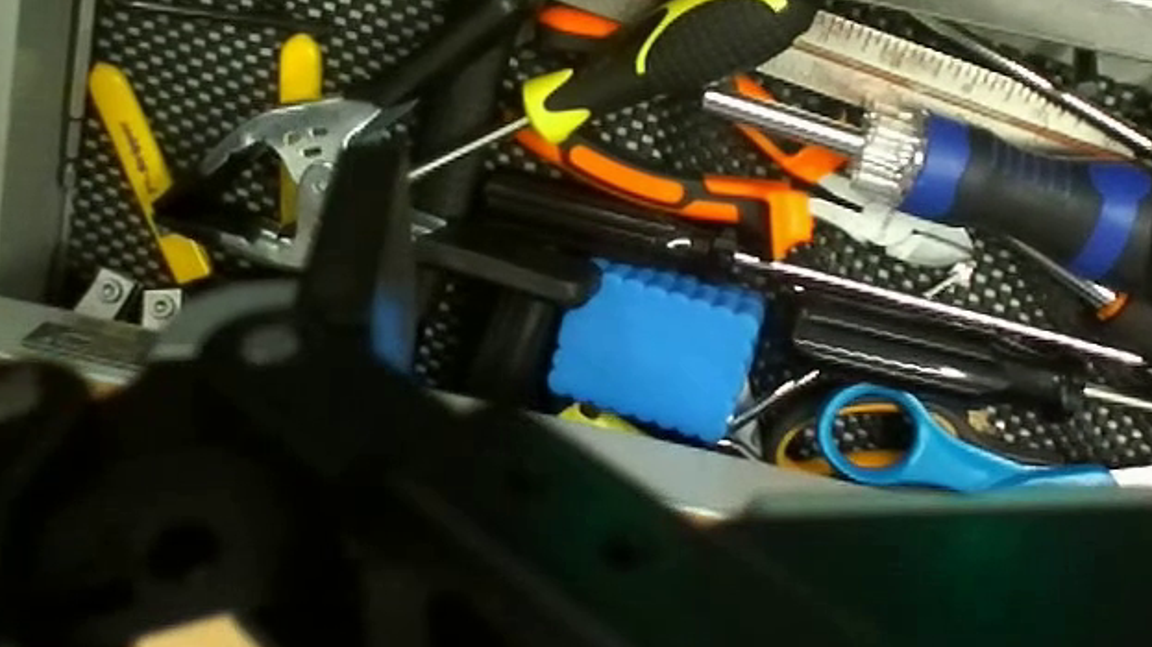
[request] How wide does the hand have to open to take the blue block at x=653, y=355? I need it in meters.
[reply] around 0.065 meters
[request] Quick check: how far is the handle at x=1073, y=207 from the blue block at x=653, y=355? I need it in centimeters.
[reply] around 14.7 centimeters
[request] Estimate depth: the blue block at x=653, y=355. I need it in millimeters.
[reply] around 461 millimeters
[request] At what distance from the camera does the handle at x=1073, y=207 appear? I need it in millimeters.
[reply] around 444 millimeters
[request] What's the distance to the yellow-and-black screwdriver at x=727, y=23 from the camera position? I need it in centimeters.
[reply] around 41.0 centimeters
